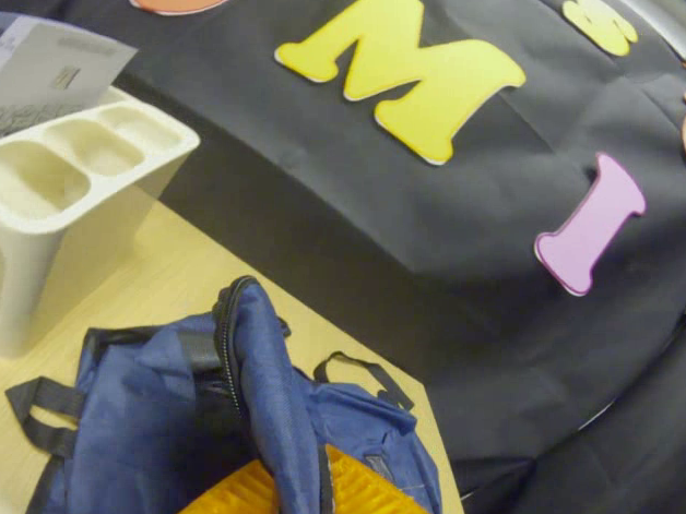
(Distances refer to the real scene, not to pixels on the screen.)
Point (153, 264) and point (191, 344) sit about 8 inches from each other.
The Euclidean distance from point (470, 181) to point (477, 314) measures 11 inches.
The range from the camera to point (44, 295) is 6 inches.
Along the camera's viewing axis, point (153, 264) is 17 inches out.
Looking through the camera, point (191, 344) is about 11 inches away.
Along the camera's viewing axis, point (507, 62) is 19 inches out.
